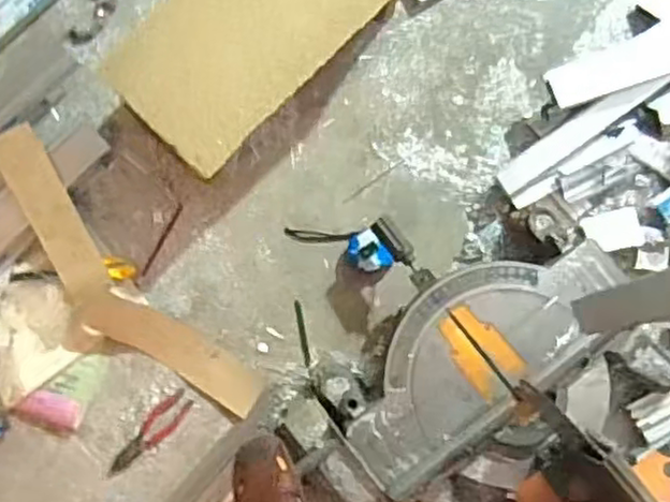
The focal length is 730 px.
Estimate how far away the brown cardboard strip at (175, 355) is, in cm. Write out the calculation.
Opposite edges: (85, 295), (258, 401)
True size ≈ 34.4 cm
Size in the image = √((258 - 85)² + (401 - 295)²) = 203 px
Depth = focal length · true size / size in the image = 730 · 34.4 / 203 = 123.7 cm
